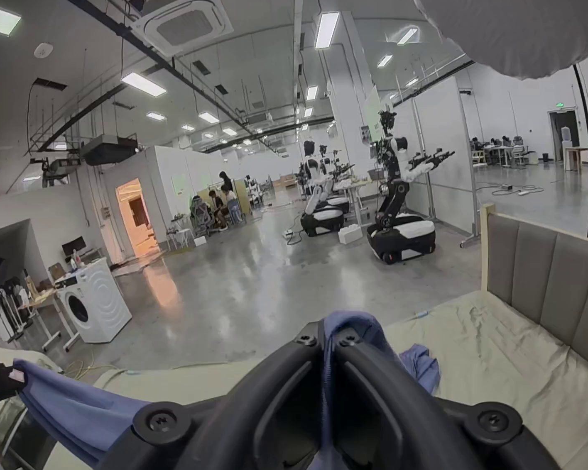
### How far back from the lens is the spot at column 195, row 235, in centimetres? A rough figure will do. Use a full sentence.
The camera is separated from the spot at column 195, row 235 by 634 centimetres.

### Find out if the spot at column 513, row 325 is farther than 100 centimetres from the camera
No.

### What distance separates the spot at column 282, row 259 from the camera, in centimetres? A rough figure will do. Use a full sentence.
From the lens, the spot at column 282, row 259 is about 329 centimetres away.

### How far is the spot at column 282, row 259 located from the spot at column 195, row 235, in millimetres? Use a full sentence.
The spot at column 282, row 259 and the spot at column 195, row 235 are 4039 millimetres apart.

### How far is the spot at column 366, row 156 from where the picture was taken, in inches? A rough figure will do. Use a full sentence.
The camera is separated from the spot at column 366, row 156 by 214 inches.

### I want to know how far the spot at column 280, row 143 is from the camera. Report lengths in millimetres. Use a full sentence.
Along the camera's viewing axis, the spot at column 280, row 143 is 7201 millimetres out.

